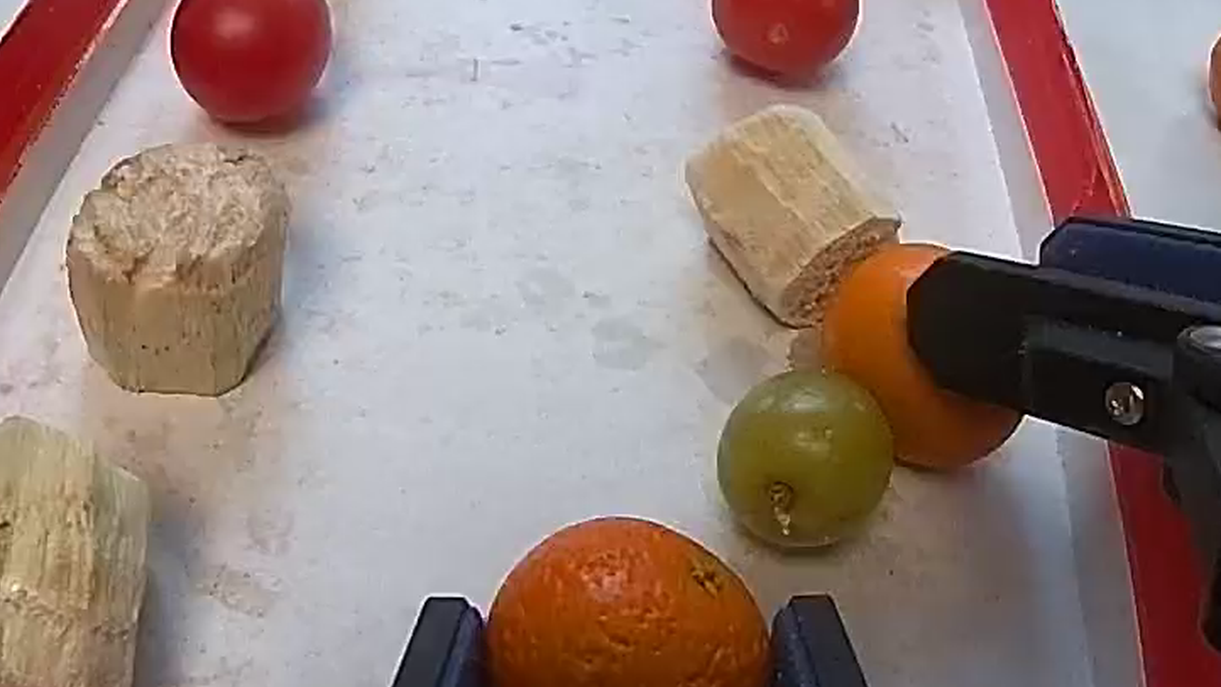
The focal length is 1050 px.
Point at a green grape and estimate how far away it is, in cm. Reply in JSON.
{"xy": [804, 461], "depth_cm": 14.1}
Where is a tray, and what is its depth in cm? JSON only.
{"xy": [1047, 43], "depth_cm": 20.8}
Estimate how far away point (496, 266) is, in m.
0.180
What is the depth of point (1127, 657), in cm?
14.6
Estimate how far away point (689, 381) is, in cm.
17.2
